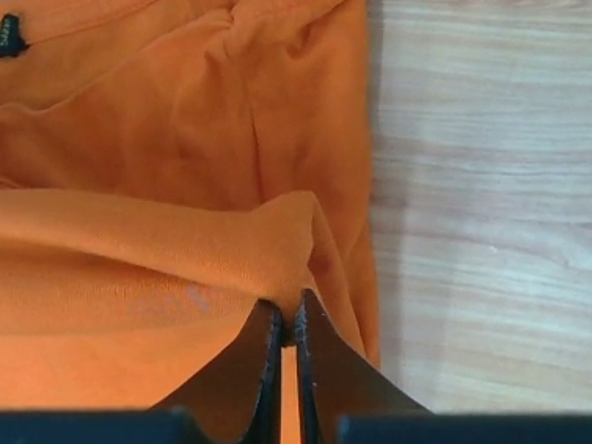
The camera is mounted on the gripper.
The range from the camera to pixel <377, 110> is 225 mm.
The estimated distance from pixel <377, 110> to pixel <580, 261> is 93 mm.
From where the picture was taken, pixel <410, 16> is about 214 mm away.
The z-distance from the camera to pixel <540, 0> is 205 mm.
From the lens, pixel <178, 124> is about 227 mm away.
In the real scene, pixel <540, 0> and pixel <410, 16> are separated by 44 mm, point to point.
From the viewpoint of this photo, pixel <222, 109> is 224 mm away.
